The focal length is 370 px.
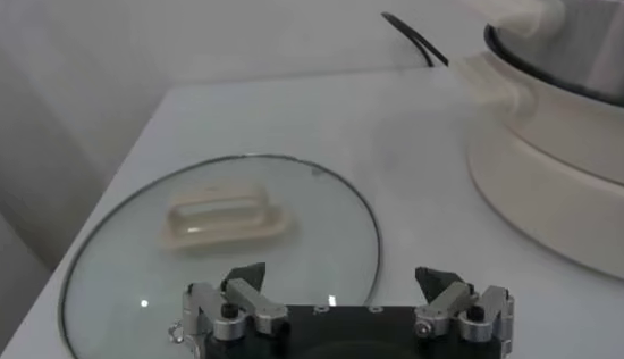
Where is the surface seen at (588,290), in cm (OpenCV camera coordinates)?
(22.5, 9.0, 29.4)

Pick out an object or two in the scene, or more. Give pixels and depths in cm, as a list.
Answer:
- lid (219, 267): 33.2 cm

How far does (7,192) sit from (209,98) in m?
0.50

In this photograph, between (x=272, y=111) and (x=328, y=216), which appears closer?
(x=328, y=216)

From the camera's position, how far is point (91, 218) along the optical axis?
0.40 meters

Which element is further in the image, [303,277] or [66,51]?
[66,51]

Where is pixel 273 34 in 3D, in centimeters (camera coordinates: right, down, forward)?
(-6.1, -23.2, 60.2)

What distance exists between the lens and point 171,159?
18.83 inches

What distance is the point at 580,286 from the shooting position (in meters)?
0.30

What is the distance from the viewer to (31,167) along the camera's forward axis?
72.9 centimetres

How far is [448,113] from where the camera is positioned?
0.52 m

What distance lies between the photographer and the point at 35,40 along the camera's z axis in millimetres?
589

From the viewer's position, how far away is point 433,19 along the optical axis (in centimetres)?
59.7

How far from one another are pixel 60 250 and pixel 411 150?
0.85 metres

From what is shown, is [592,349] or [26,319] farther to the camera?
[26,319]

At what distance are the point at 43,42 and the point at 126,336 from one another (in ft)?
1.75

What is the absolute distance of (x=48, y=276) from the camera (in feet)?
2.36

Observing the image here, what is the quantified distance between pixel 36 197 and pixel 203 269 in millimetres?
647
